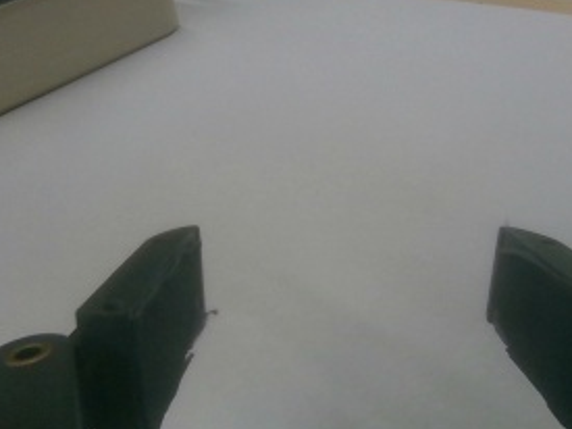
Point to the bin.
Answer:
(21,46)

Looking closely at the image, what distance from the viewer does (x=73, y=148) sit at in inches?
13.10

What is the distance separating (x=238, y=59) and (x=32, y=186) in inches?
7.71

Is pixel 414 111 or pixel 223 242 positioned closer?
pixel 223 242

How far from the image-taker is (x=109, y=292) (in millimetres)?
72

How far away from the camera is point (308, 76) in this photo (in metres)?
0.358

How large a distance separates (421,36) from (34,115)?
328mm

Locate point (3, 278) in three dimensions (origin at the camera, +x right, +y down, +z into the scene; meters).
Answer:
(-0.150, 0.034, 0.245)

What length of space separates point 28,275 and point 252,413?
0.493 feet

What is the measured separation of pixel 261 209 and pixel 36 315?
0.122m

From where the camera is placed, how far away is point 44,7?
1.235ft

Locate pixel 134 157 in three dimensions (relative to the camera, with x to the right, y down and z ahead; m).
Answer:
(-0.102, -0.038, 0.311)

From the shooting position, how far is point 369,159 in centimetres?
26.8

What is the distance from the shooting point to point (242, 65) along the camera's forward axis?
15.34 inches

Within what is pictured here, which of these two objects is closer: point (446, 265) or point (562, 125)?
point (446, 265)

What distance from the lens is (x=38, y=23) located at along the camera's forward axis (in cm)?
37.8

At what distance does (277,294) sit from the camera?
0.207 m

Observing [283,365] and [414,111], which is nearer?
[283,365]
